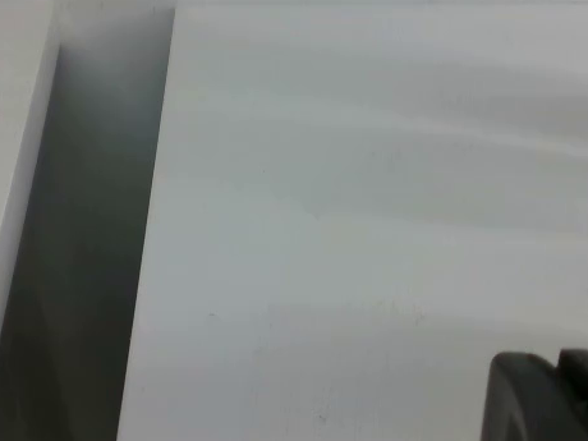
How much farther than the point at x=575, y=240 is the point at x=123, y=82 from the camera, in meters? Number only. 0.209
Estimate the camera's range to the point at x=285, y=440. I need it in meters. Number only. 0.293
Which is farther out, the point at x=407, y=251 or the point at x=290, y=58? point at x=290, y=58
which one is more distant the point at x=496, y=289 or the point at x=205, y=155 point at x=205, y=155
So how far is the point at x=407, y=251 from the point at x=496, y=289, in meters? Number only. 0.044
